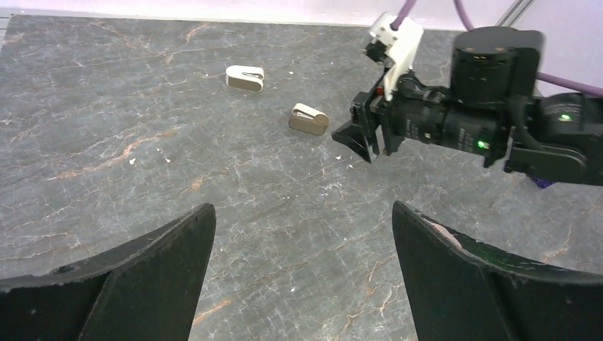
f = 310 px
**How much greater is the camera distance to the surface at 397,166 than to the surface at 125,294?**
Measured from the camera, the surface at 397,166 sits behind the surface at 125,294 by 46.5 cm.

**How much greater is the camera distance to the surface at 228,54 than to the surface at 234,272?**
Measured from the camera, the surface at 228,54 sits behind the surface at 234,272 by 19.1 cm.

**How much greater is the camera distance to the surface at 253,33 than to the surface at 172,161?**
Measured from the camera, the surface at 253,33 sits behind the surface at 172,161 by 18.2 cm.

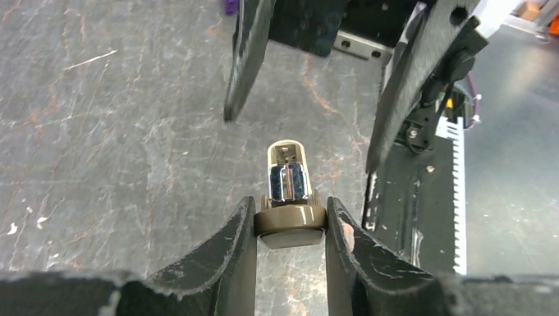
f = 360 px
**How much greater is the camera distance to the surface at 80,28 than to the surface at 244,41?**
Measured from the camera, the surface at 80,28 sits behind the surface at 244,41 by 33.4 cm.

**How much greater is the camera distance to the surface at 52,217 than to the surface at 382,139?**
Measured from the camera, the surface at 52,217 sits behind the surface at 382,139 by 20.5 cm.

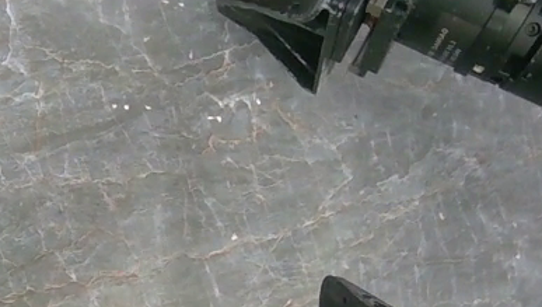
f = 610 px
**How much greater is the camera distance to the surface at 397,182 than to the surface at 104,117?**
Measured from the camera, the surface at 397,182 sits behind the surface at 104,117 by 10.2 cm.

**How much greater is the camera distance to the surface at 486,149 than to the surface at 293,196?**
Measured from the camera, the surface at 486,149 sits behind the surface at 293,196 by 9.5 cm.

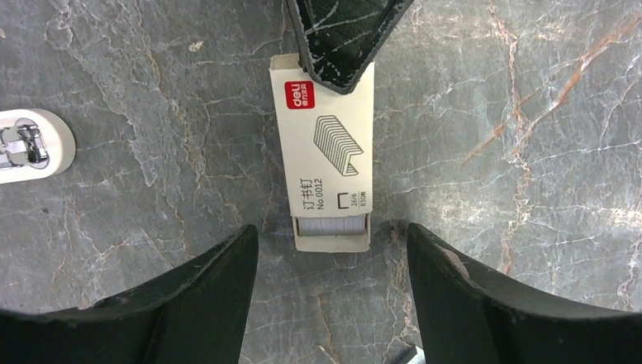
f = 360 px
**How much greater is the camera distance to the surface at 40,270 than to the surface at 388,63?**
Measured from the camera, the surface at 40,270 sits behind the surface at 388,63 by 3.2 cm.

